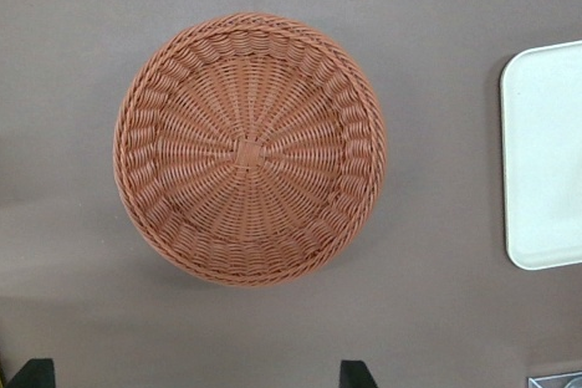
- Compute the distance along the gripper's forward axis from the finger tips to the basket near (251,131). (Unit: m) Number only.
= 0.408
- Is the target, the basket near (251,131), left or right of where the fingers are?
= right
- The basket near (251,131) relative to the end effector axis, up/down, as seen from the wrist camera in m? Number only. Count up as positive.
= 0.080
